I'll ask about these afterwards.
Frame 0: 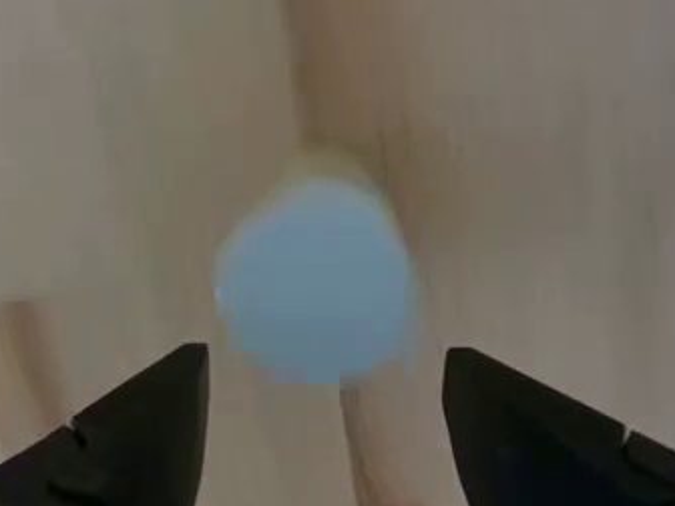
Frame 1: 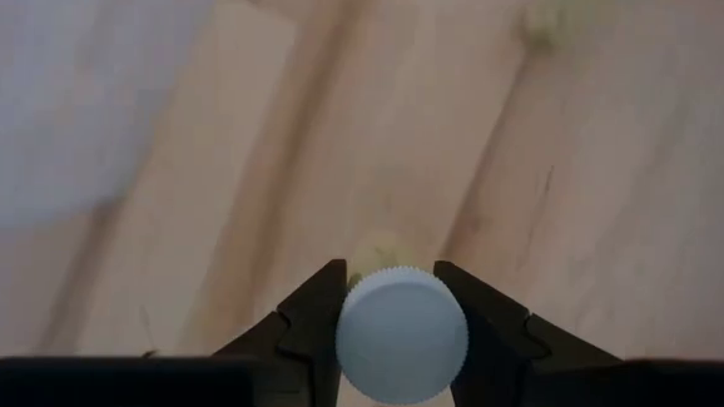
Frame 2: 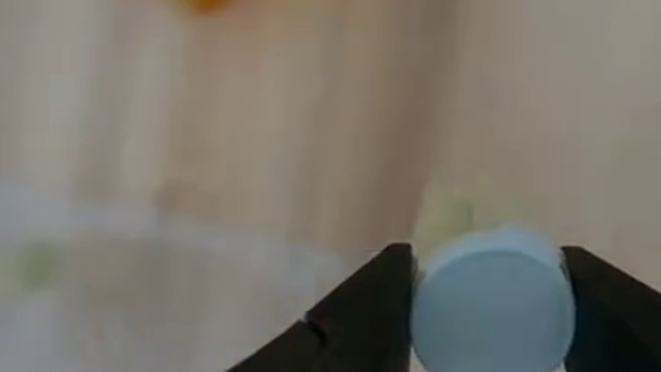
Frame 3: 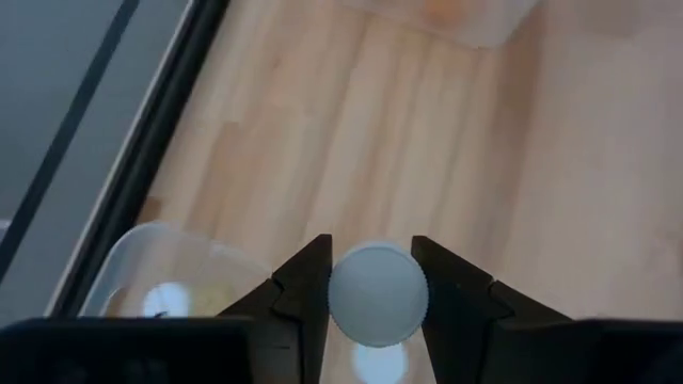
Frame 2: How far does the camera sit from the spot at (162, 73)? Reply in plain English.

The distance between the camera and the spot at (162, 73) comes out to 0.270 metres.

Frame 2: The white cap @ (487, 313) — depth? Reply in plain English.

From the lens, the white cap @ (487, 313) is about 0.093 metres away.

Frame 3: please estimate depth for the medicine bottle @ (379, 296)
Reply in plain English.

Measured from the camera, the medicine bottle @ (379, 296) is 0.090 metres away.

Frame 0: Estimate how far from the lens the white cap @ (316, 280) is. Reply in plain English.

The white cap @ (316, 280) sits 0.096 metres from the camera.

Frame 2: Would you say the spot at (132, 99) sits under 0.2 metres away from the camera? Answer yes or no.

no

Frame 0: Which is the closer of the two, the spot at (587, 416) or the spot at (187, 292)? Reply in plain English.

Between the spot at (187, 292) and the spot at (587, 416), the nearer to the camera turns out to be the spot at (587, 416).

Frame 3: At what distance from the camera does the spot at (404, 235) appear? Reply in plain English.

Measured from the camera, the spot at (404, 235) is 0.248 metres away.

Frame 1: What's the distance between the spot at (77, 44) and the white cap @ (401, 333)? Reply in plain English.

The real-world distance between the spot at (77, 44) and the white cap @ (401, 333) is approximately 0.186 metres.

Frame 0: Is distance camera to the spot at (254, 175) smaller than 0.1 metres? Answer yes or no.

no

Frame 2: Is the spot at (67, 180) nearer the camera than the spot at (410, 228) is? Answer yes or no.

no

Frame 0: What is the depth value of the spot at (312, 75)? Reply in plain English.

In camera coordinates, the spot at (312, 75) has a depth of 0.140 metres.

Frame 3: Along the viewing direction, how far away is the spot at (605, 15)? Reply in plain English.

The camera is separated from the spot at (605, 15) by 0.276 metres.

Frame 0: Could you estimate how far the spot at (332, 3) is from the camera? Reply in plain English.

Along the camera's viewing axis, the spot at (332, 3) is 0.136 metres out.

